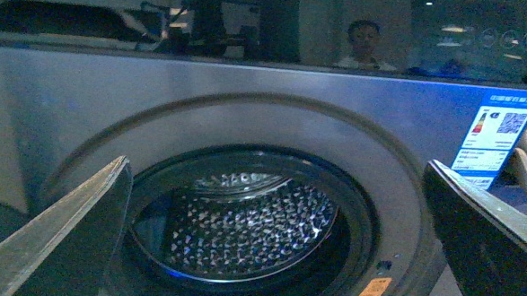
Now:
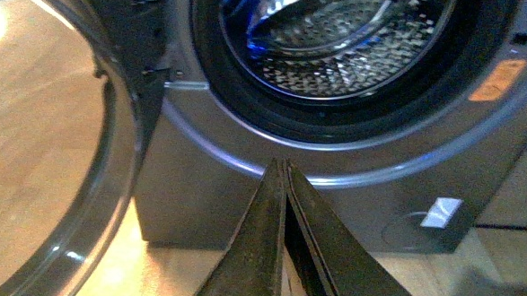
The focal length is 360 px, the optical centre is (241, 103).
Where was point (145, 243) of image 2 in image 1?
out of view
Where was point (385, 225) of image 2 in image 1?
out of view
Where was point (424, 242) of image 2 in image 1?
out of view
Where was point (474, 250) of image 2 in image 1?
out of view
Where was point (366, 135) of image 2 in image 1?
out of view
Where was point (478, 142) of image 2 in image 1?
out of view
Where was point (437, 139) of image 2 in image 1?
out of view
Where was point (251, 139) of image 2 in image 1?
out of view
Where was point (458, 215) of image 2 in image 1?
out of view
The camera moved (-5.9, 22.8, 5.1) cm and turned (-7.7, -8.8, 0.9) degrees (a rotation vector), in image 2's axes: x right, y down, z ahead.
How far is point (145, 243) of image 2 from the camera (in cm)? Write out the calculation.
In image 1: out of view, so can't triangulate
Depth by eye ≈ 69.3 cm
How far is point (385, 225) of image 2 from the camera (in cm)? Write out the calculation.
In image 1: out of view, so can't triangulate
Depth by eye ≈ 62.0 cm
